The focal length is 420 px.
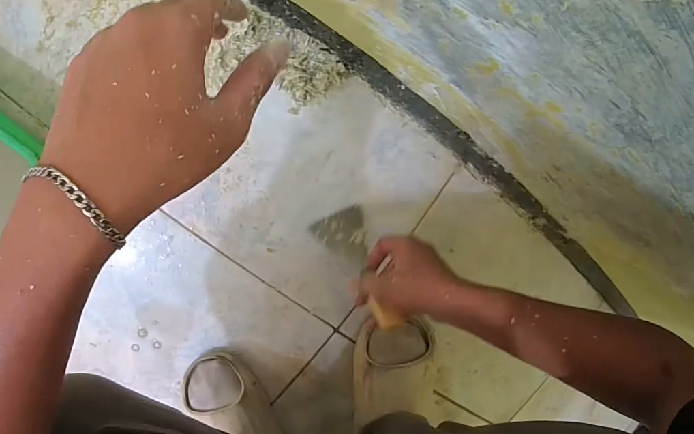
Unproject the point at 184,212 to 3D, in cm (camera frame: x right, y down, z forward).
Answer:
(-21.3, -0.6, 52.5)

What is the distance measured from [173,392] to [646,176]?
63.5 centimetres

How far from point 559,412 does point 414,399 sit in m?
0.373

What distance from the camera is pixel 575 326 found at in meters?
0.307

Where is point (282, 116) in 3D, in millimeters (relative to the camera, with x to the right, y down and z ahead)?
(-80, -128, 520)

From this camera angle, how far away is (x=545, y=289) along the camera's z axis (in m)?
0.621

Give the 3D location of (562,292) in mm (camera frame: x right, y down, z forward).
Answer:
(365, 125, 628)

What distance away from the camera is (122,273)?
20.83 inches

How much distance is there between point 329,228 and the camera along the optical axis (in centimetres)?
53.1

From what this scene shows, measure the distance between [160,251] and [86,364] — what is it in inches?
9.64

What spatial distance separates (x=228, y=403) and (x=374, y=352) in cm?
21.1

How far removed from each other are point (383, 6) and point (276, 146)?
274mm

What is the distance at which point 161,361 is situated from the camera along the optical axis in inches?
21.71

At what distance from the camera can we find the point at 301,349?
58.3cm

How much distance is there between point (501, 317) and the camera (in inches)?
13.58

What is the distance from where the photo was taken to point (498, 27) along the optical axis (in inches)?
8.34

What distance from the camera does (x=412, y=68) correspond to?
38.8cm
